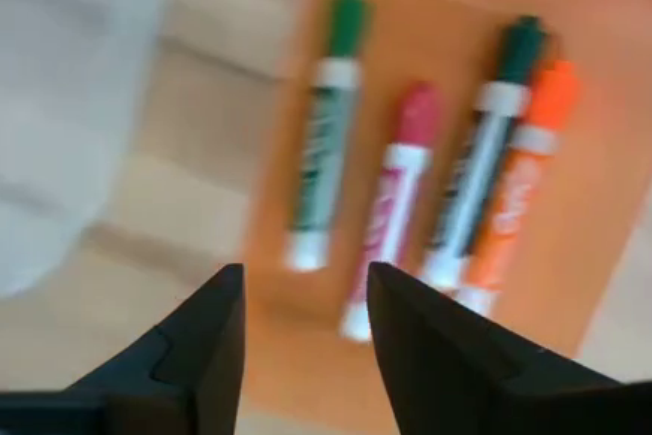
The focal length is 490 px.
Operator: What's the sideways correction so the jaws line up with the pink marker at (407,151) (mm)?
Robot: right 49
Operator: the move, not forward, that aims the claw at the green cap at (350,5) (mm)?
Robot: right 22; up 63
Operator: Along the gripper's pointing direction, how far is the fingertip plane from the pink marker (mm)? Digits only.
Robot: 110
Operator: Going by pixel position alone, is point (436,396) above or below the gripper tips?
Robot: below
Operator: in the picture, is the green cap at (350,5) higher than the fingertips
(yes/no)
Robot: yes
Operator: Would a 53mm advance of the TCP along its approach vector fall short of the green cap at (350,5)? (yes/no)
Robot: yes
